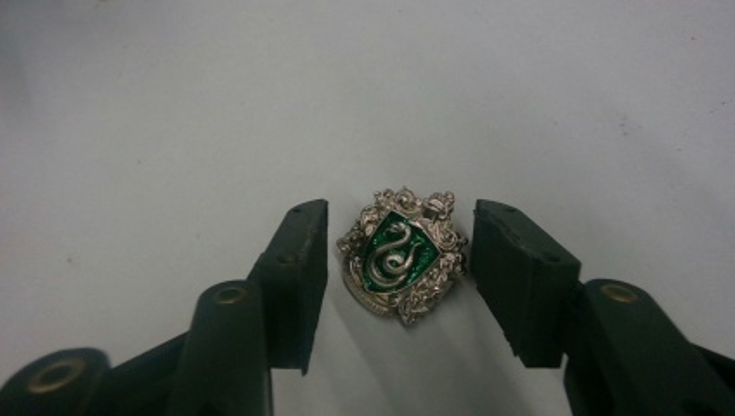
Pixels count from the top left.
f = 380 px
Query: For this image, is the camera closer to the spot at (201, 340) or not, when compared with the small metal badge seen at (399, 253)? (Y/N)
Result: Y.
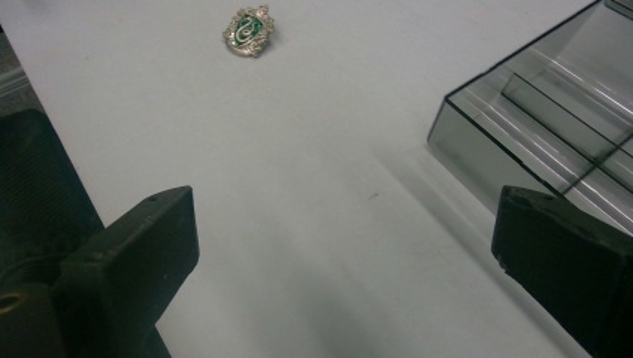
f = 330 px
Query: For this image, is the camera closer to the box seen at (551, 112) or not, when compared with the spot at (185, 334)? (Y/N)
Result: N.
